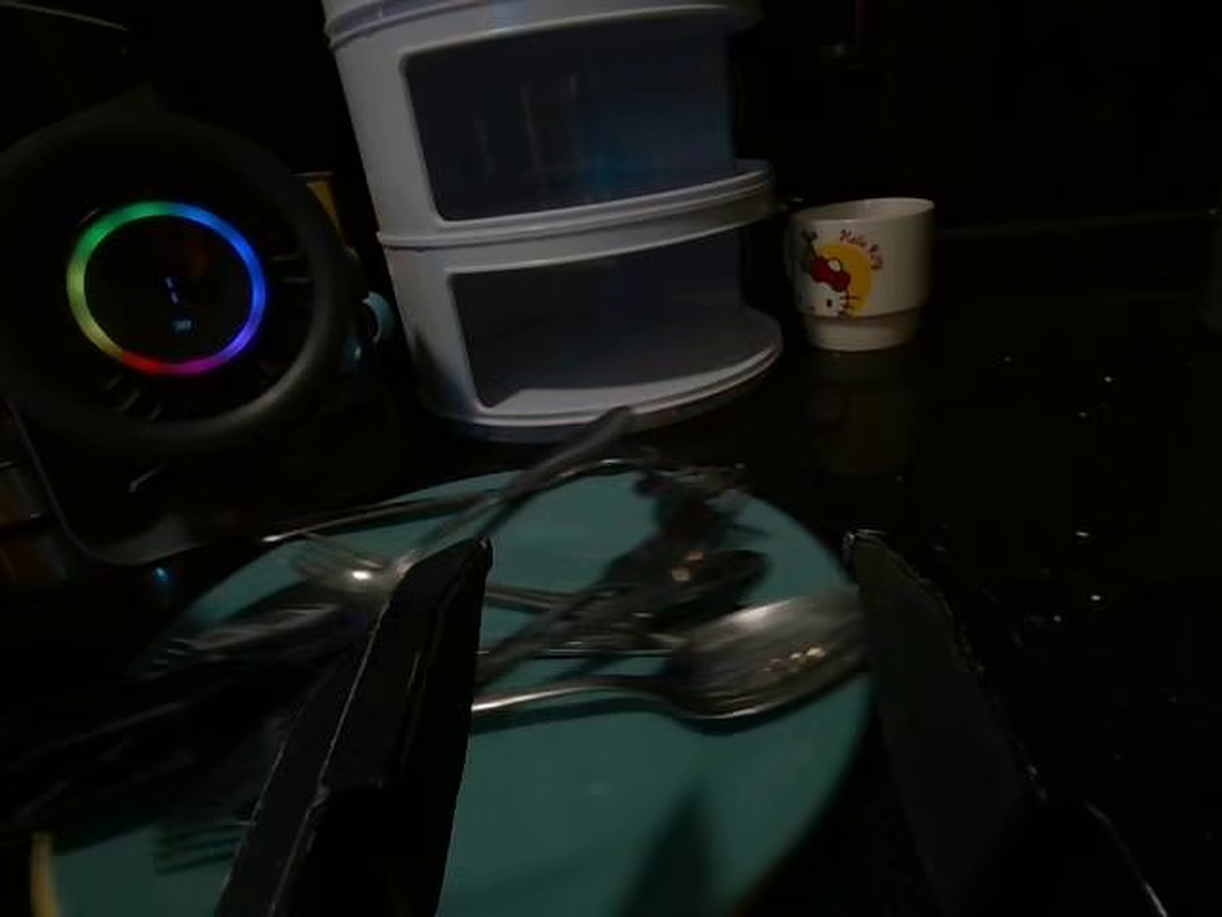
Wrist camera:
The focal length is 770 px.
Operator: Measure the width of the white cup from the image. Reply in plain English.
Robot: To grasp the white cup, the gripper must open about 3.2 in.
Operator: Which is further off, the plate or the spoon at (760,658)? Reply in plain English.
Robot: Comparing the plate with the spoon at (760,658), the object at greater depth is the spoon.
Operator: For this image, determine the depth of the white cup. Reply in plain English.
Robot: The white cup lies at roughly 17.9 in from the camera.
